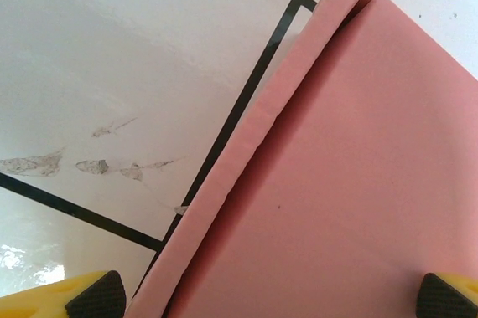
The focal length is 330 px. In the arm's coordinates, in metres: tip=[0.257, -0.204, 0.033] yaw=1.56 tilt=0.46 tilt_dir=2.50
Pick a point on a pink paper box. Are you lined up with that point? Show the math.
Pink paper box: pixel (375, 171)
Spot straight below the gripper: (271, 287)
Error right in the picture ~ 0.032 m
Error up in the picture ~ 0.032 m
Picture right, in the arm's axes = (cos(yaw), sin(yaw)) = (cos(1.56), sin(1.56)) = (0.011, 1.000)
Picture up, in the arm's axes = (-sin(yaw), cos(yaw)) = (-1.000, 0.011)
Move = error right * picture right + error up * picture up = 0.032 * (0.011, 1.000) + 0.032 * (-1.000, 0.011) = (-0.032, 0.032) m
Target = tip + move = (0.257, -0.204) + (-0.032, 0.032) = (0.225, -0.172) m
Length of the move = sqrt((-0.032)**2 + 0.032**2) = 0.045 m
Lined up (within 0.02 m)? 0.045 >= 0.02, so no
